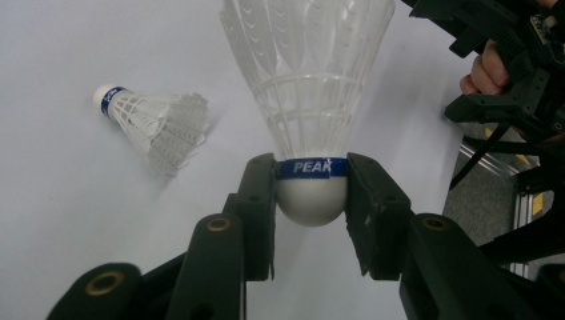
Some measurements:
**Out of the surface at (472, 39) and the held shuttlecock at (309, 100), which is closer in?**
held shuttlecock at (309, 100)

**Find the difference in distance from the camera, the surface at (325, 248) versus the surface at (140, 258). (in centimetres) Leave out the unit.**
3.9

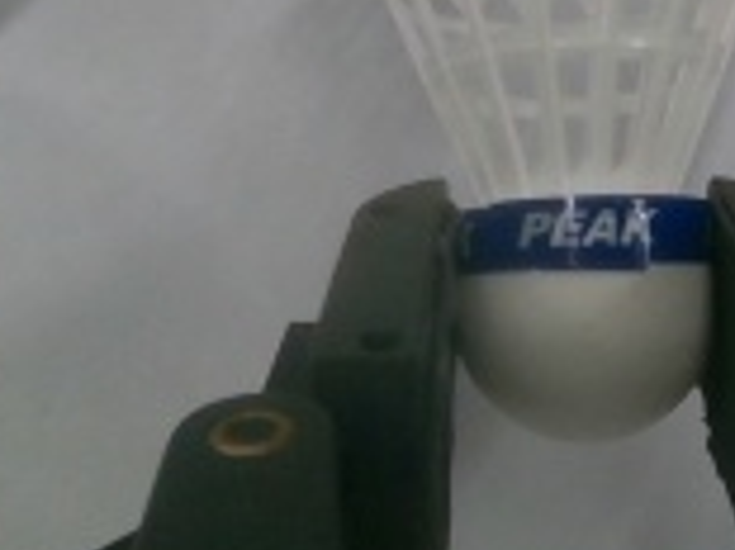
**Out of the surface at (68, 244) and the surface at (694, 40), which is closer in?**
surface at (694, 40)

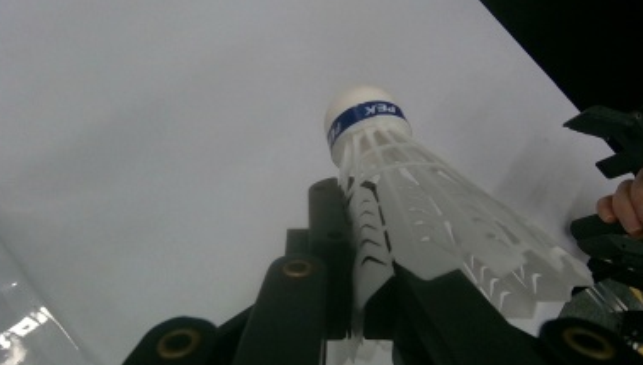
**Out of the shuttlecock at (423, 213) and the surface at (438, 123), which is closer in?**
shuttlecock at (423, 213)

